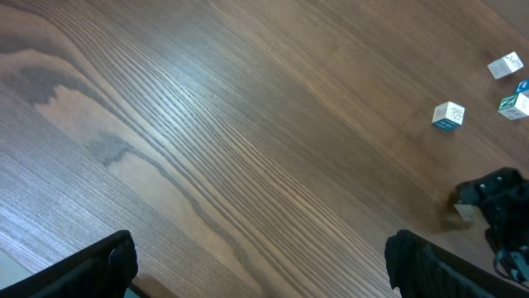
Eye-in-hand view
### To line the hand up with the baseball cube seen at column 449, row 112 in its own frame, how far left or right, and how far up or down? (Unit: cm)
28.7 centimetres to the right, 5.9 centimetres down

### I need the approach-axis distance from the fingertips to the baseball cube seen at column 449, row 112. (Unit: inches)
12.9 inches

